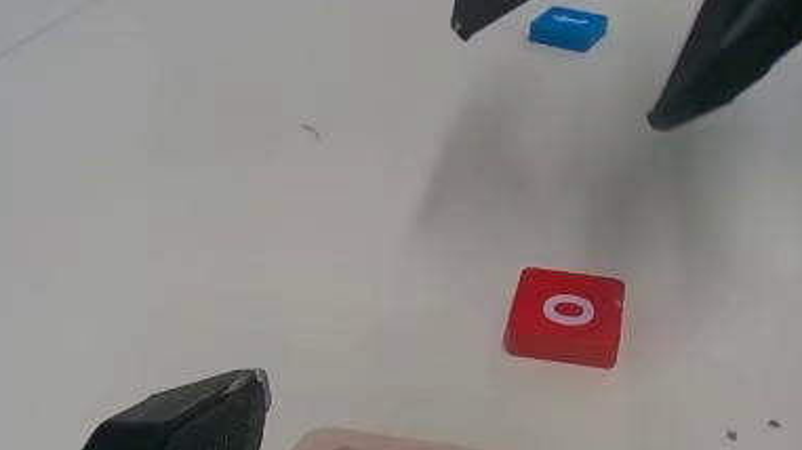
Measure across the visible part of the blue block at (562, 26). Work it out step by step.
Actual size ~ 3.4 cm
Edges: (534, 21), (602, 35)
Apparent size = sqrt((602 - 534)**2 + (35 - 21)**2) = 69 px
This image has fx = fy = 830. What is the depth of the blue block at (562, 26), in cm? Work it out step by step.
Depth = focal length * actual size / apparent size = 830 * 3.4 / 69 = 40.9 cm
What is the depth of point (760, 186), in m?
0.30
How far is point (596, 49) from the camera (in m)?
0.40
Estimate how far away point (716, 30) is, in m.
0.17
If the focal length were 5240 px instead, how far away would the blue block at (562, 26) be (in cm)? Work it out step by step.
Depth = focal length * actual size / apparent size = 5240 * 3.4 / 69 = 258.2 cm
